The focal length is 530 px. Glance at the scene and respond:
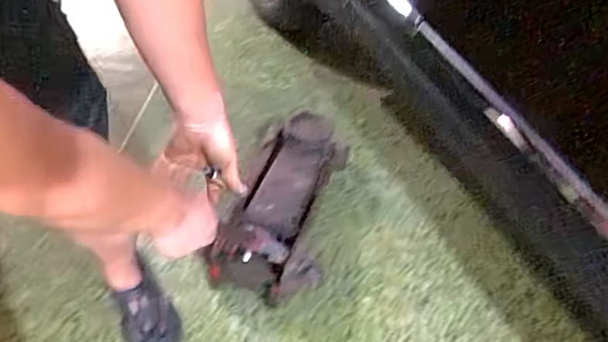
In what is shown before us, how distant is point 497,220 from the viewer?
1.324 m

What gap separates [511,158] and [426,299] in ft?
1.202

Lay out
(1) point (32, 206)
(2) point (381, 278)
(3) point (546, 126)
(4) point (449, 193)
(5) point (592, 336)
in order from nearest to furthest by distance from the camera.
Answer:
(1) point (32, 206), (3) point (546, 126), (5) point (592, 336), (2) point (381, 278), (4) point (449, 193)

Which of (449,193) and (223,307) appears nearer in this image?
(223,307)

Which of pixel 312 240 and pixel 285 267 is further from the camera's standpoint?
pixel 312 240

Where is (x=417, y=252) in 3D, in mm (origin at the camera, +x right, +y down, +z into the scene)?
(279, 201, 1315)

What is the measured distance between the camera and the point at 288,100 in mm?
1784

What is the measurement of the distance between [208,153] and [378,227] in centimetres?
75.0

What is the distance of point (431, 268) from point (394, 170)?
1.089 feet

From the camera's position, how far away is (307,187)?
131.8cm

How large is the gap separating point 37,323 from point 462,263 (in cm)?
94.8

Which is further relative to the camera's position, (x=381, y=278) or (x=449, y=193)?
(x=449, y=193)

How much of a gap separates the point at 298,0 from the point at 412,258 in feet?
2.753

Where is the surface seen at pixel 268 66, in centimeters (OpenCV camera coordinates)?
(-12.2, -36.1, 185.5)

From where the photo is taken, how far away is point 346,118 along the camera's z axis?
64.59 inches

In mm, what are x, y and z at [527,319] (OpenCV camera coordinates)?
(486, 323, 1161)

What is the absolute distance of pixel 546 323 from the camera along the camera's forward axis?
1139mm

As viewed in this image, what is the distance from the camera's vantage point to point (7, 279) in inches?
46.10

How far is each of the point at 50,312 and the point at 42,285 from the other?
0.067 metres

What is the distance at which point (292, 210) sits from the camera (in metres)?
1.277

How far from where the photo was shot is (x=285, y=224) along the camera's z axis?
1.246 meters

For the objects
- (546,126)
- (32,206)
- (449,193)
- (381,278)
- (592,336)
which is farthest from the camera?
(449,193)

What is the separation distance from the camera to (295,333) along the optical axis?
1.154 metres
